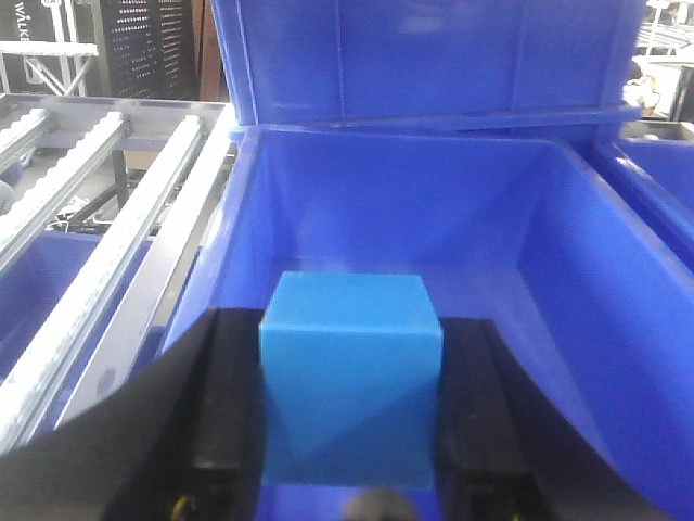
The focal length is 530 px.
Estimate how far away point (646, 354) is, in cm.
41.5
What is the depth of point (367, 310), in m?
0.11
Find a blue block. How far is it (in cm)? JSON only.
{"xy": [350, 379], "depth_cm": 10.2}
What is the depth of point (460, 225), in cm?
64.9
